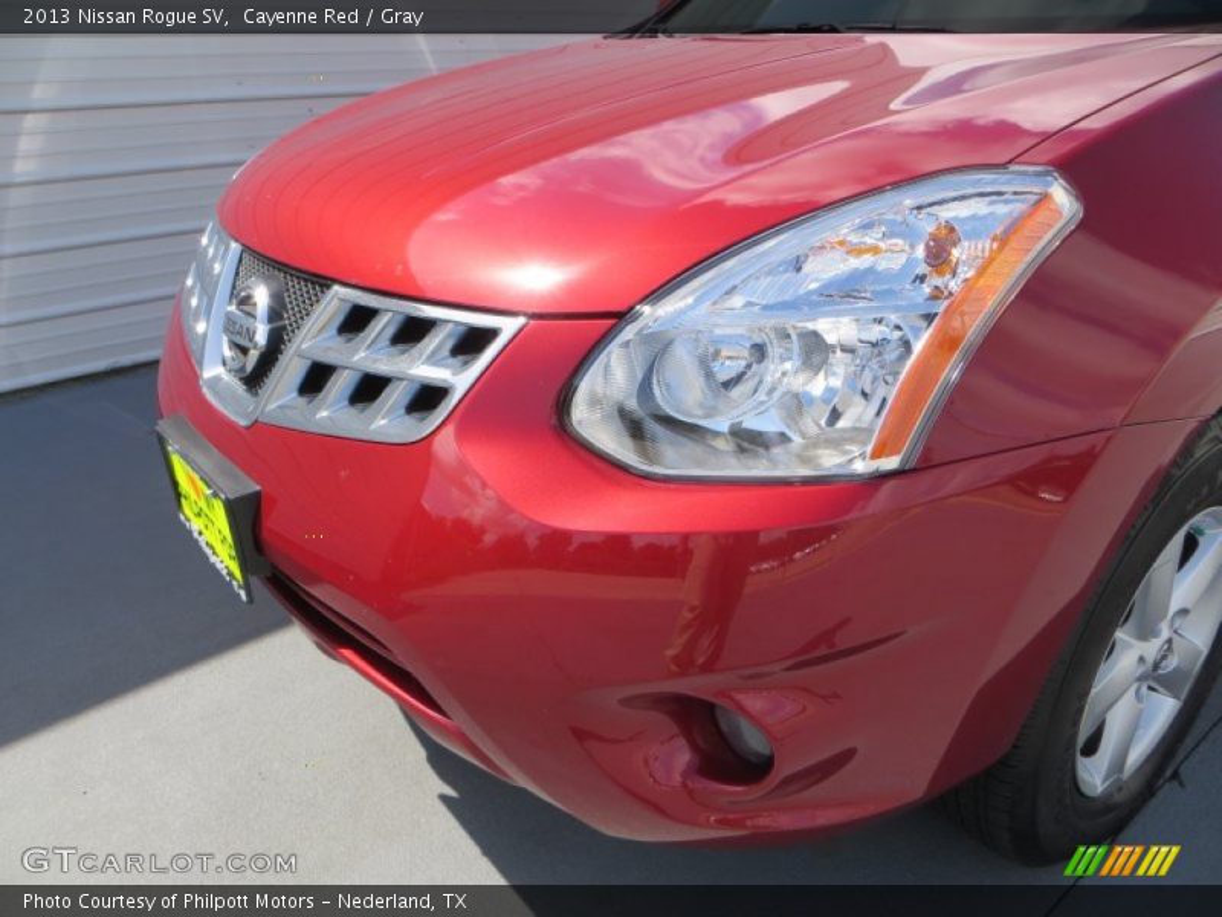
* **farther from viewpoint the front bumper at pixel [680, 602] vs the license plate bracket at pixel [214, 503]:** license plate bracket
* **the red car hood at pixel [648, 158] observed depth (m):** 2.0
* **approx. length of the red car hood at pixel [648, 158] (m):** 1.3
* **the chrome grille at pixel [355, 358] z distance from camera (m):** 2.0
